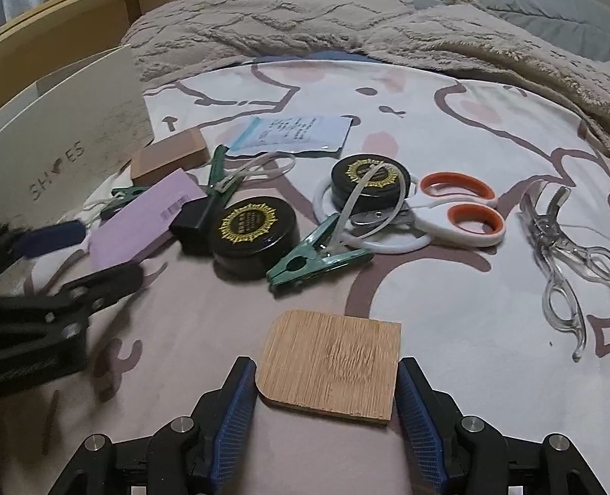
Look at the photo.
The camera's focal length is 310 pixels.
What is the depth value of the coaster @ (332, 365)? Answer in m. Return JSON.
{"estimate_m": 0.111}
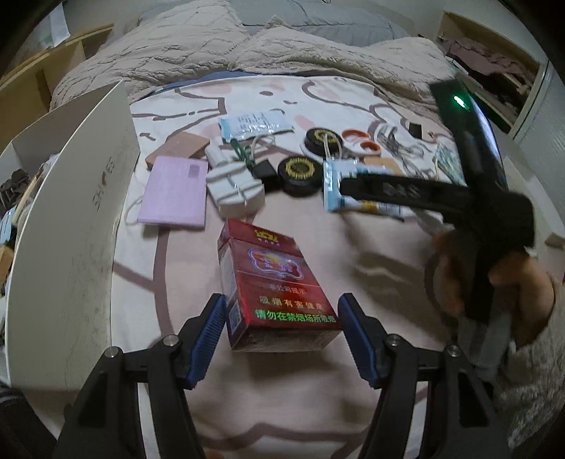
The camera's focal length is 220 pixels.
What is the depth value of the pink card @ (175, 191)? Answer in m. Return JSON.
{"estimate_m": 0.194}
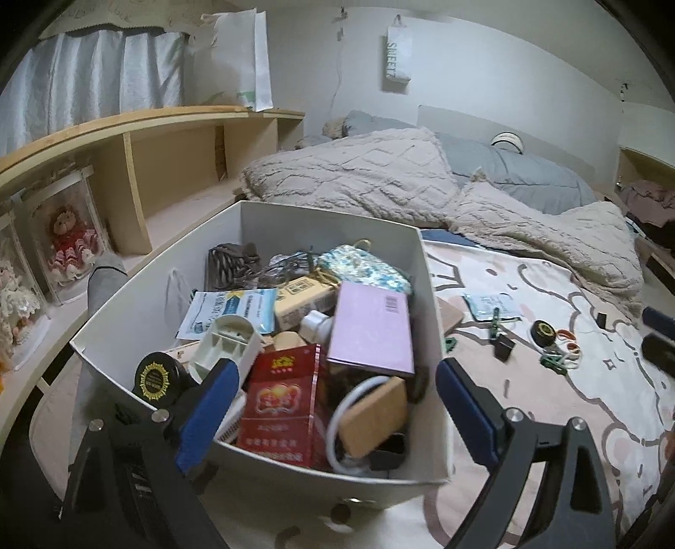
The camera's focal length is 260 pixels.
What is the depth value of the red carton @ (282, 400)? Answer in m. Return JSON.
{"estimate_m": 0.153}
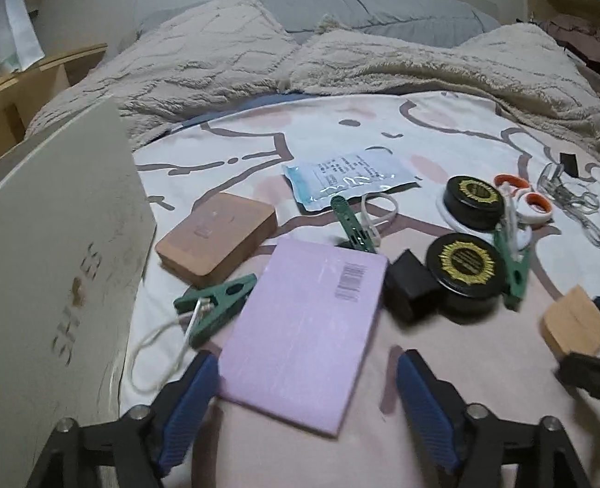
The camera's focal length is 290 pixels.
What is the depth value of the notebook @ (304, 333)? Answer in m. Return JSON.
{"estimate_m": 0.124}
